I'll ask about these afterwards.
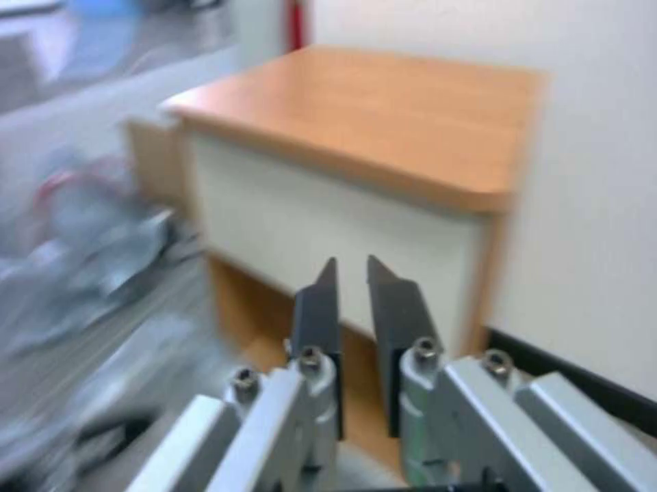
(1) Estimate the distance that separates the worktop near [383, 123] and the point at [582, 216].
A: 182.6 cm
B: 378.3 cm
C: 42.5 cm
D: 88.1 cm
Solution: C
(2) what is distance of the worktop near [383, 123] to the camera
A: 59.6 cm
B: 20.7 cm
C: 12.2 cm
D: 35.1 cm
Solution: D
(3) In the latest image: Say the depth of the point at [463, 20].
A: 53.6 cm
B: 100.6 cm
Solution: A
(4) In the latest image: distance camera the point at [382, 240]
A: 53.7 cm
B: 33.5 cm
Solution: B
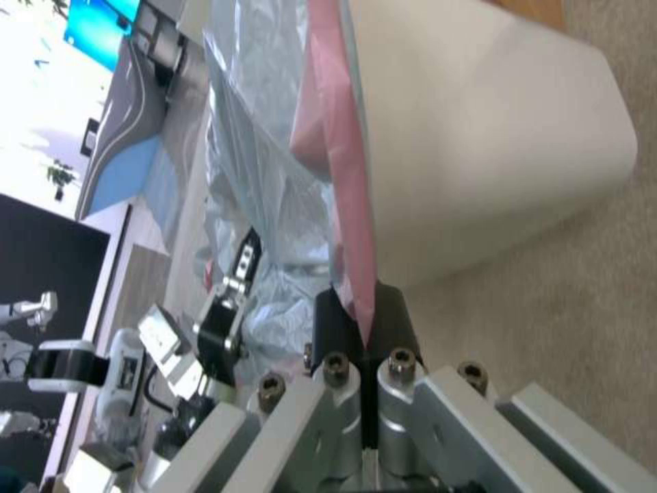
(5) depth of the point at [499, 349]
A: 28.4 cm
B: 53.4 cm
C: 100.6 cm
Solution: B
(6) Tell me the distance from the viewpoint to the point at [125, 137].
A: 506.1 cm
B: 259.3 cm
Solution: A
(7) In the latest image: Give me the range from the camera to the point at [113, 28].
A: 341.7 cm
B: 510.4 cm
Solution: B
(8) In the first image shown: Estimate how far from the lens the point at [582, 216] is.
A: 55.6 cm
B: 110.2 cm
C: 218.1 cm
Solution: A
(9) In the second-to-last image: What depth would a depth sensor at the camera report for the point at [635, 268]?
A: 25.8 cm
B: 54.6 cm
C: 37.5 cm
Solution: B
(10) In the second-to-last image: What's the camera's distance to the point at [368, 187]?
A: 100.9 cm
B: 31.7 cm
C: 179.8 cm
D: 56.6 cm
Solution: B
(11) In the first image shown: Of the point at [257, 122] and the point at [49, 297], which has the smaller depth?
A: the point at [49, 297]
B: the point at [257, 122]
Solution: B
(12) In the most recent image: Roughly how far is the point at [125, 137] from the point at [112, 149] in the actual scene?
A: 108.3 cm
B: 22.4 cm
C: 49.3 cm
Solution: B
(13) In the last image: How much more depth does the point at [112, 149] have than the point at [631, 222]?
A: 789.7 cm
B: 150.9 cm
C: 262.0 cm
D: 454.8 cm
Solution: D
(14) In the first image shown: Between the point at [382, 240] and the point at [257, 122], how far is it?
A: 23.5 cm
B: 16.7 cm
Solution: B
